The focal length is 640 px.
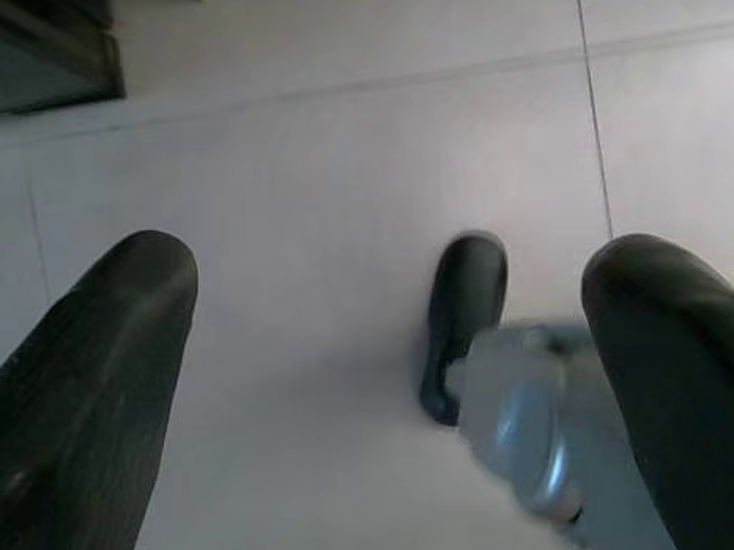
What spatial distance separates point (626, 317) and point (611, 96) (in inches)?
23.18

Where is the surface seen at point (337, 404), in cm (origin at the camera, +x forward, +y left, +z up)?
(65.7, 3.0, -13.0)

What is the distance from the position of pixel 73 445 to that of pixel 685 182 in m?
0.666

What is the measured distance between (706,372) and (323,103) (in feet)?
1.921

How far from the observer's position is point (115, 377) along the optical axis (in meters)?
0.070

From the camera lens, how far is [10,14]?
0.443m

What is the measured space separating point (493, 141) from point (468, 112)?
0.121 ft

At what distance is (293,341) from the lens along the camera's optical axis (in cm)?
64.9

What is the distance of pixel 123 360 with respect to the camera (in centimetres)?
7.3

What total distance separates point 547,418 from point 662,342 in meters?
0.262

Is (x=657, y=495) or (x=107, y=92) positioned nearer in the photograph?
(x=657, y=495)

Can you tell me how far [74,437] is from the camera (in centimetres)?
6.3

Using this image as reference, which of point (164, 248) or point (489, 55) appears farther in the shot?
point (489, 55)

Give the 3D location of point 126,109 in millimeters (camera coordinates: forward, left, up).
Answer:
(630, 241, 166)

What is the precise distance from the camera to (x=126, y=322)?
7.8 centimetres

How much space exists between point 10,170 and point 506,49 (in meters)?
0.512

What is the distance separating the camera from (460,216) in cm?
63.1

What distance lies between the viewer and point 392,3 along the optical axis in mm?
611

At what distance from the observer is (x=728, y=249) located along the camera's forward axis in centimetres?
63.5

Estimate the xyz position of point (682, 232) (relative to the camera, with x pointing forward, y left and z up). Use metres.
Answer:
(0.632, -0.308, 0.042)

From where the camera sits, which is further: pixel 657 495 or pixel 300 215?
pixel 300 215
